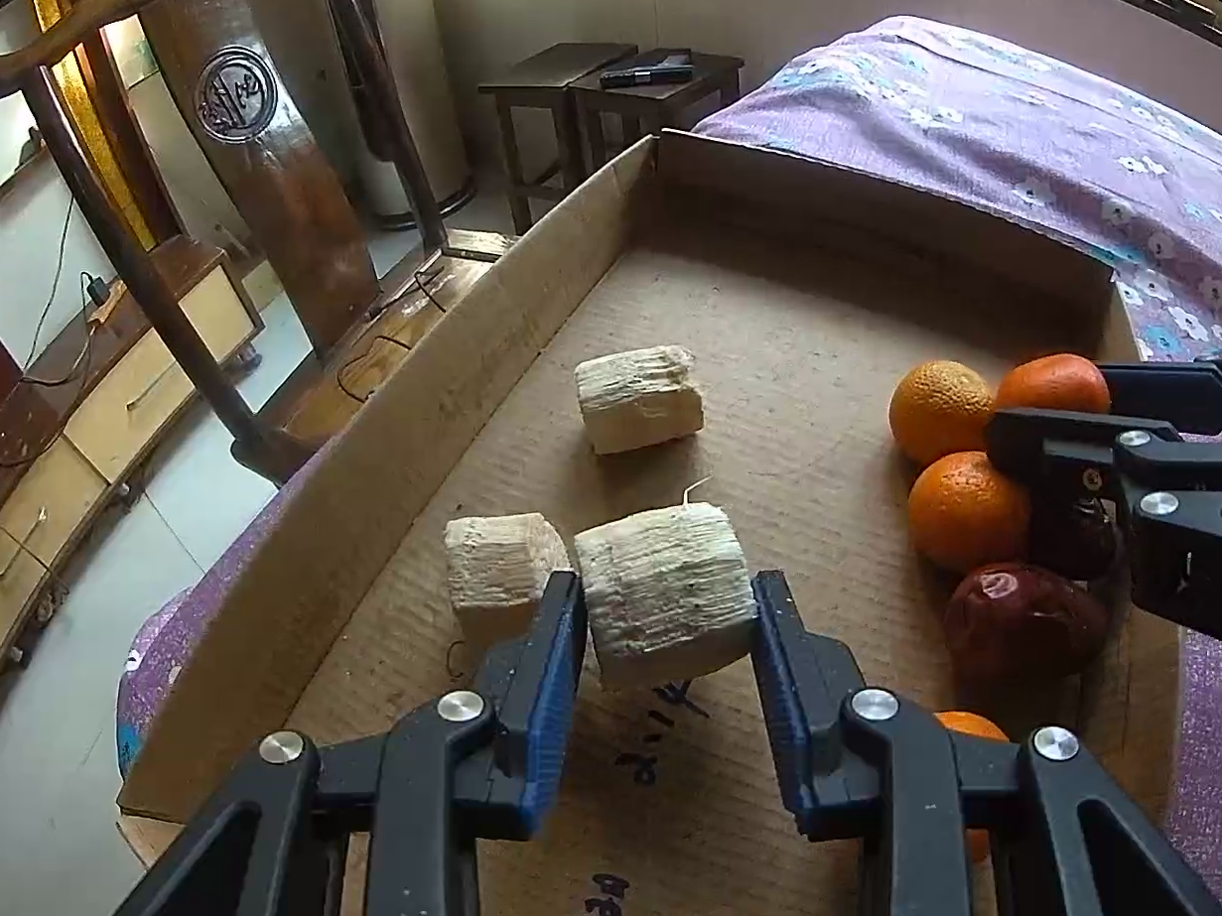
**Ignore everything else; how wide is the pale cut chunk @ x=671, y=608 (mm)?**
around 30 millimetres

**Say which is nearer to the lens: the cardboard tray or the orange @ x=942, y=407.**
the orange

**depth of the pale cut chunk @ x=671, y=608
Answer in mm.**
around 106 millimetres

